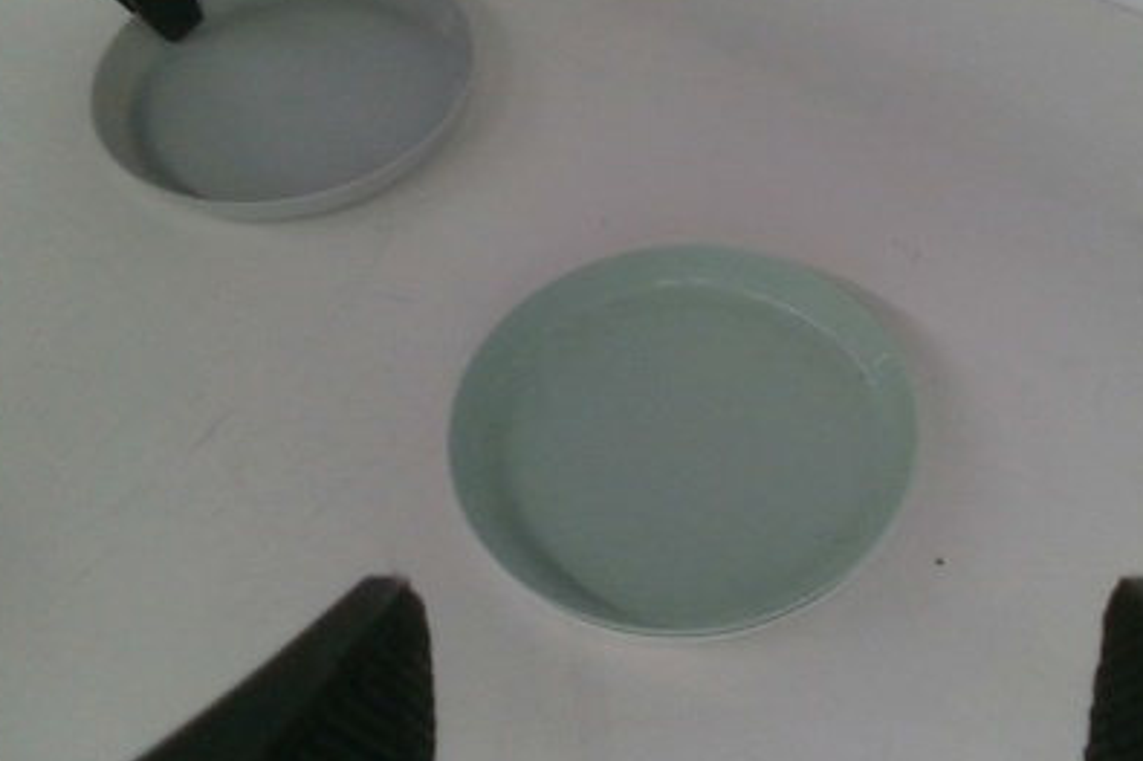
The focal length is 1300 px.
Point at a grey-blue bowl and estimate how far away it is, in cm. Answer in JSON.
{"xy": [293, 85], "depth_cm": 66.7}
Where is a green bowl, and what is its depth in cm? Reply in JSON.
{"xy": [684, 447], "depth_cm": 52.3}
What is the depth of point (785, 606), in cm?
46.4
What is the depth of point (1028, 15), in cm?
67.8
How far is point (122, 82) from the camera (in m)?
0.653
